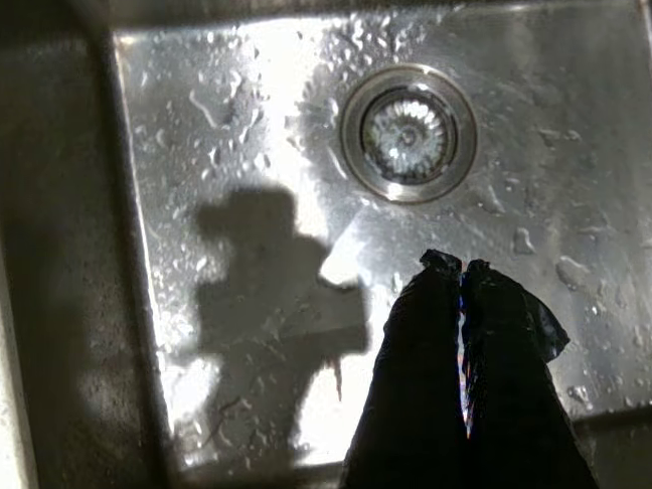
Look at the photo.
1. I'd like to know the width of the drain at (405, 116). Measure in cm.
11.2
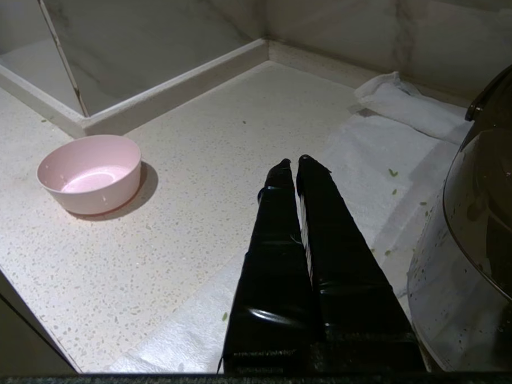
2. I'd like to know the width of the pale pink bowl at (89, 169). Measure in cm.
11.9
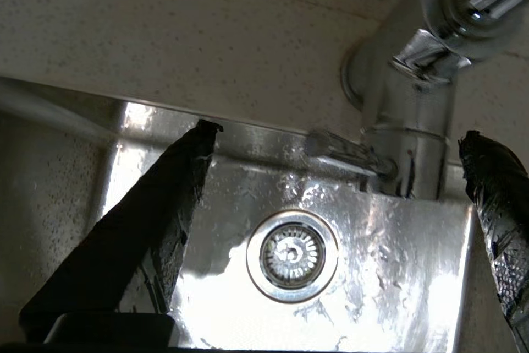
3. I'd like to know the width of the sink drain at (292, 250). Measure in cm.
11.2
